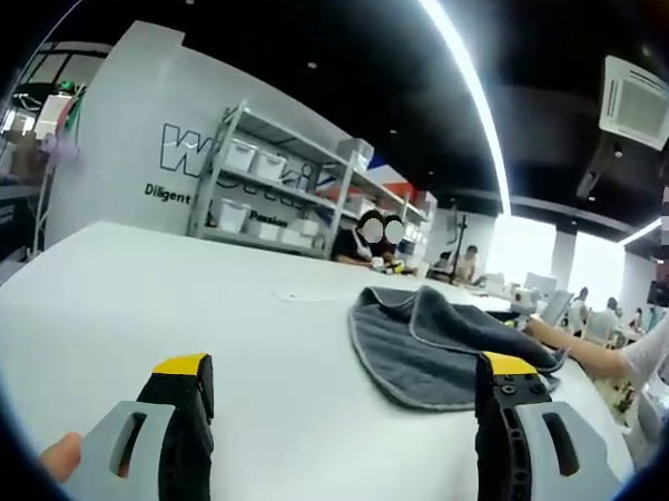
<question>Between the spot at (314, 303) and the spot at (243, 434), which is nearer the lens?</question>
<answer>spot at (243, 434)</answer>
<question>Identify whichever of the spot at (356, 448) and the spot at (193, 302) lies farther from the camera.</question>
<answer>spot at (193, 302)</answer>
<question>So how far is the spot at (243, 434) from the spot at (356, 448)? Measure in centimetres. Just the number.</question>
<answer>7.1</answer>
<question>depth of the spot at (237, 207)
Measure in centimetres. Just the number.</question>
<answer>210.4</answer>
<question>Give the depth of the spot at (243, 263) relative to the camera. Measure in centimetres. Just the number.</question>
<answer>63.0</answer>
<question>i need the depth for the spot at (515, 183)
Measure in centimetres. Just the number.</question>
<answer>368.7</answer>
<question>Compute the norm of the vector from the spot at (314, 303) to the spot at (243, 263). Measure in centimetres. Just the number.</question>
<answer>30.3</answer>
